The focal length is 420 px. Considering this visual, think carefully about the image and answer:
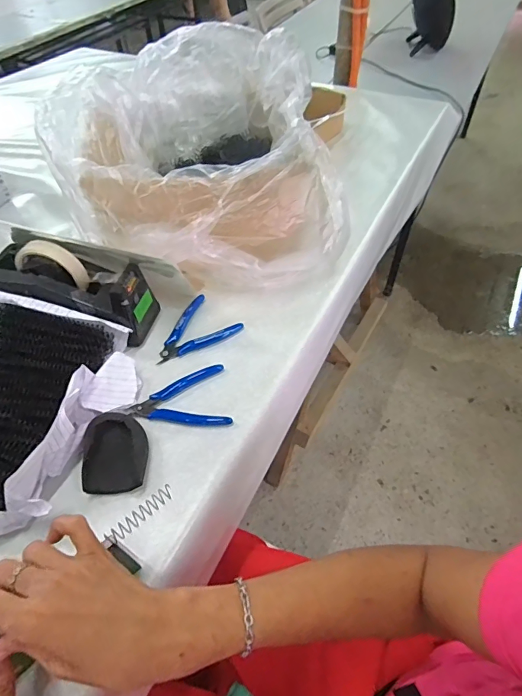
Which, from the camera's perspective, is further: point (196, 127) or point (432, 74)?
point (432, 74)

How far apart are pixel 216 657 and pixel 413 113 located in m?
1.09

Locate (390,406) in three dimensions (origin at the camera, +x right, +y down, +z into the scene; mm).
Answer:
(425, 192, 1366)

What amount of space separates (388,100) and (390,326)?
782mm

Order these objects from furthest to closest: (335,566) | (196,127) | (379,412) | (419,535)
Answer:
1. (379,412)
2. (419,535)
3. (196,127)
4. (335,566)

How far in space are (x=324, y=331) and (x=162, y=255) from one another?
251 millimetres

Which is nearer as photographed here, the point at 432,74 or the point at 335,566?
the point at 335,566

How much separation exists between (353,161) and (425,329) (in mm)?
906

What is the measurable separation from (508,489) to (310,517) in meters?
0.55

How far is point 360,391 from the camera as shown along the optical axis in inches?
55.37

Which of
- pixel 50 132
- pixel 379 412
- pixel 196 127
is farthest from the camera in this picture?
pixel 379 412

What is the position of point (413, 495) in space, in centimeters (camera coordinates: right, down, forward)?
(43.1, 41.6, 117.6)

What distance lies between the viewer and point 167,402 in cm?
49.3

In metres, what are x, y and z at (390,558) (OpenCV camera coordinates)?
(0.108, 0.176, 0.347)

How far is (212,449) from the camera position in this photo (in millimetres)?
460

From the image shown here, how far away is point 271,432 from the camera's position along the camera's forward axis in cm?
52.3

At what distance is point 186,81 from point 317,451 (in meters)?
1.01

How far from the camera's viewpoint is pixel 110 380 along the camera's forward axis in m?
0.49

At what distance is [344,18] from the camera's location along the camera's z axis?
0.99m

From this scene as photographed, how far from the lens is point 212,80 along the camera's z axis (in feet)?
2.06

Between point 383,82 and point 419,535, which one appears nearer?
point 419,535

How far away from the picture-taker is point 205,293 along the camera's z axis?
0.61 meters

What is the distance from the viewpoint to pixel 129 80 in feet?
2.16
